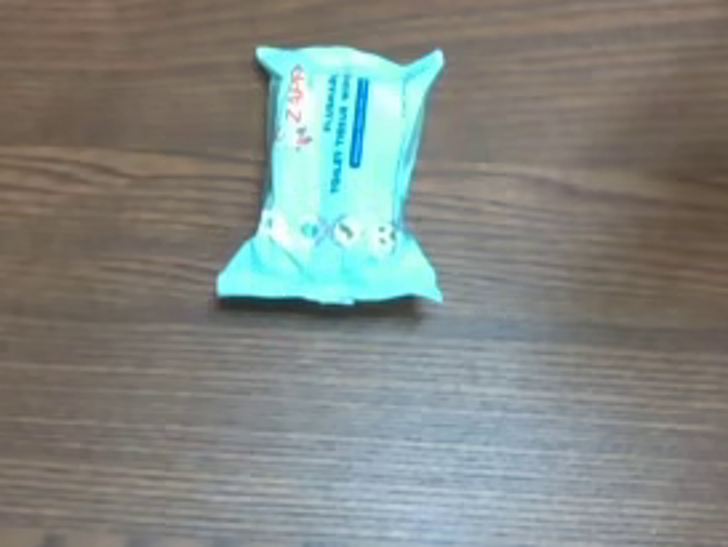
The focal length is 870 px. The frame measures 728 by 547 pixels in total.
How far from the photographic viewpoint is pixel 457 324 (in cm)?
35.9

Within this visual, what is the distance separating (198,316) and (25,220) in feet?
0.286

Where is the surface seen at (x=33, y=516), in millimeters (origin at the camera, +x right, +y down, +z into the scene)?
(-123, 90, 322)

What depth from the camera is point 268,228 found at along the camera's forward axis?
0.342 m

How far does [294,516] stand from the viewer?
12.92 inches

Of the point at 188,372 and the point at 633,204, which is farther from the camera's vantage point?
the point at 633,204

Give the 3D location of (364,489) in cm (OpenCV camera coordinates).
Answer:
(0.0, 8.2, 33.4)

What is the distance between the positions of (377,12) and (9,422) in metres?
0.247

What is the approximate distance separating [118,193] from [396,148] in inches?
4.77

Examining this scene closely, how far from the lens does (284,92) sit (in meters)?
0.363

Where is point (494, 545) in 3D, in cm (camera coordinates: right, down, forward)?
(4.8, 10.1, 32.9)

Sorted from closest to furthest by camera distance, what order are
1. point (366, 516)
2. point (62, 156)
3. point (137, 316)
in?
point (366, 516), point (137, 316), point (62, 156)

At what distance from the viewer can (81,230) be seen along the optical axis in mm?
364

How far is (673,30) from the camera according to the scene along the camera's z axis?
1.380 feet

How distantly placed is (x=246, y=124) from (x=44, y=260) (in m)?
0.106

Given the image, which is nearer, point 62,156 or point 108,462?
point 108,462

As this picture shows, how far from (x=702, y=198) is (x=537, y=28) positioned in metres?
0.112

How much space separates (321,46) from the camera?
1.329 ft

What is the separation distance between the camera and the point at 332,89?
36.4cm

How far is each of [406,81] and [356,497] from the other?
0.175 m

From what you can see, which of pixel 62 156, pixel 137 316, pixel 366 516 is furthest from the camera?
pixel 62 156

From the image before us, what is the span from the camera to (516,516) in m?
0.334
